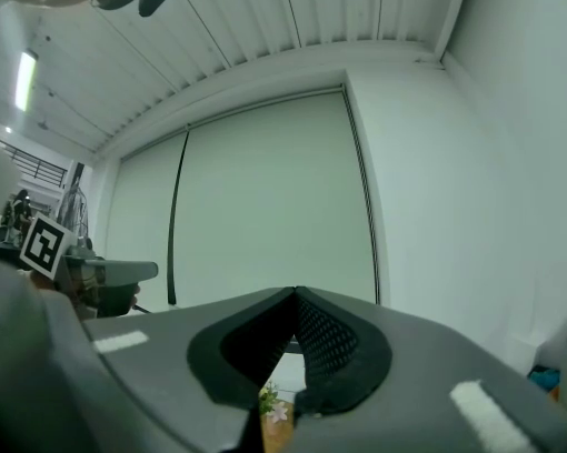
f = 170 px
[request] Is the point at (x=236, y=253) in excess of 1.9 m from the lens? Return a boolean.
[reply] False
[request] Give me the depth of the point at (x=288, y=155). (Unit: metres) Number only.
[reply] 1.22
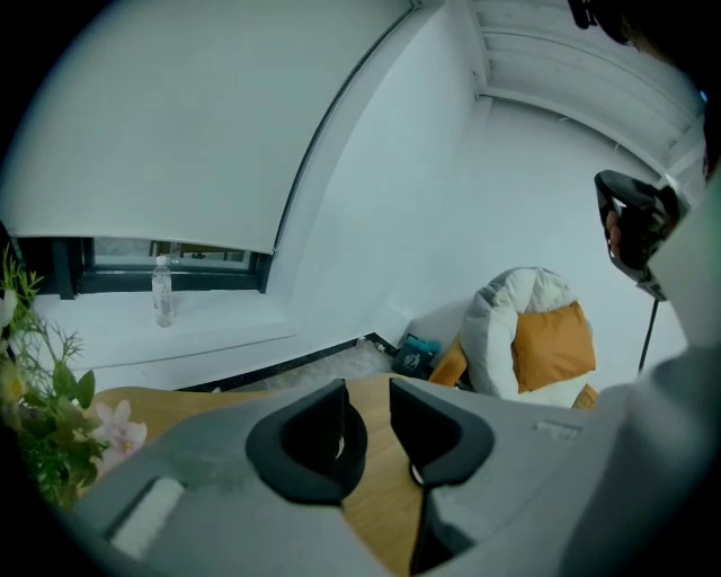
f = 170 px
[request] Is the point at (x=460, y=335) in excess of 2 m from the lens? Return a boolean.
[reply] False
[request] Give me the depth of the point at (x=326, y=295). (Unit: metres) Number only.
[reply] 0.83
